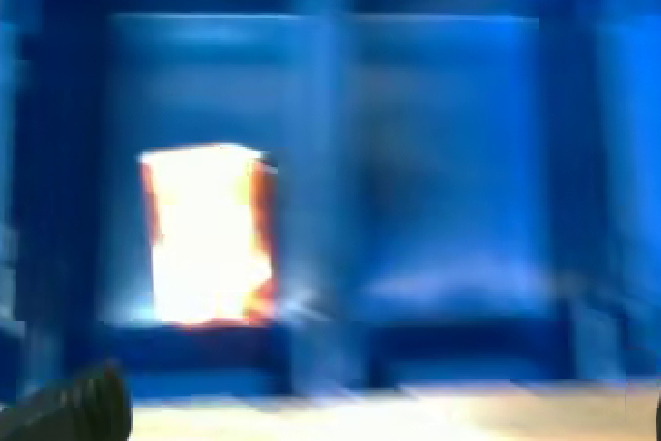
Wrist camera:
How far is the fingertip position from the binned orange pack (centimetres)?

13.4

